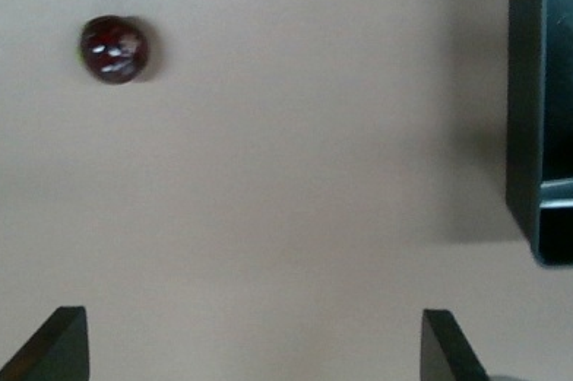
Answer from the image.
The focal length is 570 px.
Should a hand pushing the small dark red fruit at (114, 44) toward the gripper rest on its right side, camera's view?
No.
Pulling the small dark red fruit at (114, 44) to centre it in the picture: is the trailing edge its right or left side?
Left.
